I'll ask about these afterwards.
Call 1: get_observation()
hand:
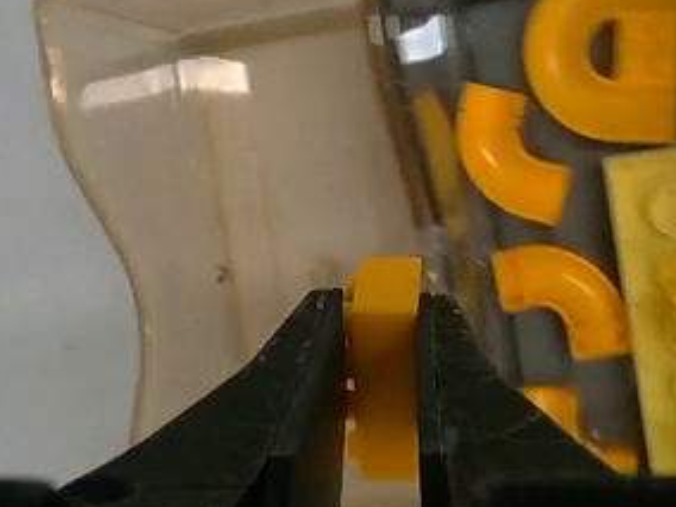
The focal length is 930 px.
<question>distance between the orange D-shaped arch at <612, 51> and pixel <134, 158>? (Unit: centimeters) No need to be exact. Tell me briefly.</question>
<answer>Roughly 13 centimeters.</answer>
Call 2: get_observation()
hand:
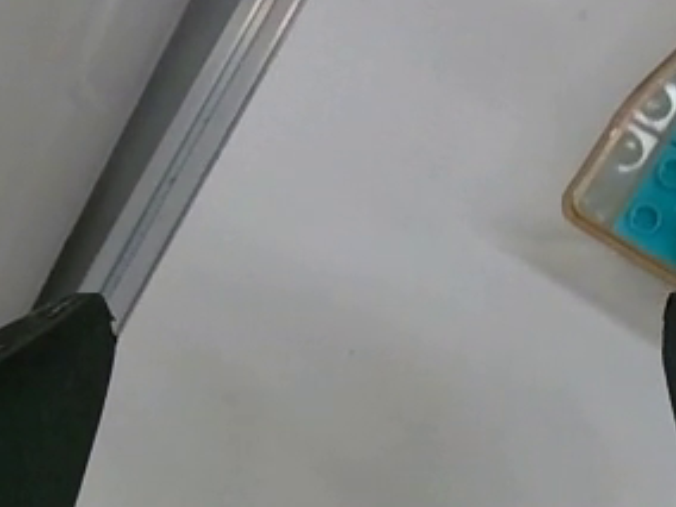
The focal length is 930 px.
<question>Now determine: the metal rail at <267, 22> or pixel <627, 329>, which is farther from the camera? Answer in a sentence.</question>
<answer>The metal rail at <267, 22> is farther.</answer>
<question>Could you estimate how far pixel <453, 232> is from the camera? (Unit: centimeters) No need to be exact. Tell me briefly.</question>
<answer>Roughly 31 centimeters.</answer>
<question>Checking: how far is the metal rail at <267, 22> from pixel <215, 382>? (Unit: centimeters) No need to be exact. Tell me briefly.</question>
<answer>Around 14 centimeters.</answer>
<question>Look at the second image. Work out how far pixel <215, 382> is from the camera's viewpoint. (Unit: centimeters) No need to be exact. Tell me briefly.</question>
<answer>Depth: 34 centimeters.</answer>
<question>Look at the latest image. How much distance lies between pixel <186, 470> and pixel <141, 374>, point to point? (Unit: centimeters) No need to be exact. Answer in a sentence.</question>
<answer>It's about 4 centimeters.</answer>
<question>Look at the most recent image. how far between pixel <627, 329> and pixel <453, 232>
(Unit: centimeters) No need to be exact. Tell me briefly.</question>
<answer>Best guess: 7 centimeters.</answer>
